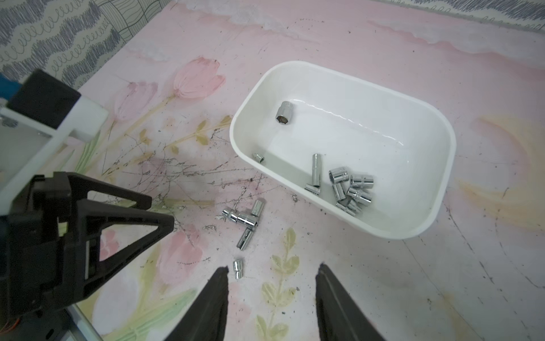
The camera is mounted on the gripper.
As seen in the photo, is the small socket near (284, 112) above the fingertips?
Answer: Yes
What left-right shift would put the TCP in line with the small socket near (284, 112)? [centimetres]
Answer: Right by 2.2 centimetres
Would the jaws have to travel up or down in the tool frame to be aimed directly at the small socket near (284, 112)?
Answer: Up
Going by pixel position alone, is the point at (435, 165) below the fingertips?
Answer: No
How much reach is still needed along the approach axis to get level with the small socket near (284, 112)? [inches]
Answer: 9.6 inches
